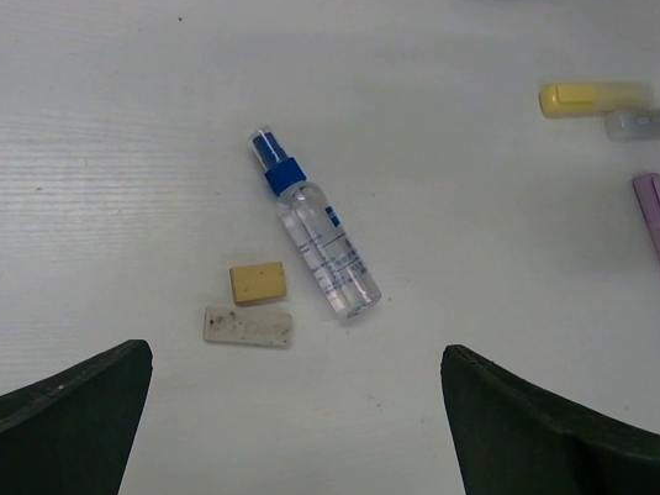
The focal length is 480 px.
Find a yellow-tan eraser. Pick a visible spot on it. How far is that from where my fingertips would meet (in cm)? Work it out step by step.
Where the fingertips would meet: pixel (292, 352), depth ≈ 14.9 cm
Yellow-tan eraser: pixel (259, 283), depth ≈ 30.1 cm
Ahead = object depth − fingertip depth = 30.1 − 14.9 = 15.2 cm
Right of the fingertips ≈ -2.6 cm
Down from the fingertips ≈ -2.6 cm
Distance = √(ahead² + right² + down²) = √(15.2² + (-2.6)² + (-2.6)²) = 15.6 cm
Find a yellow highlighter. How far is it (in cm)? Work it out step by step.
Location: (564, 99)
Edges: (595, 82), (597, 113)
Span in pixels = √((597 − 595)² + (113 − 82)²) = 31 px
Actual span ≈ 2.4 cm
Distance = focal length × actual span / span in pixels = 480 × 2.4 / 31 = 37.2 cm
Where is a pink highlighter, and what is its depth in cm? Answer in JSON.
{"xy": [651, 188], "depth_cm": 40.7}
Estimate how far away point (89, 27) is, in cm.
29.2
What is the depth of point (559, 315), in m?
0.38
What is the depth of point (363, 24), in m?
0.35
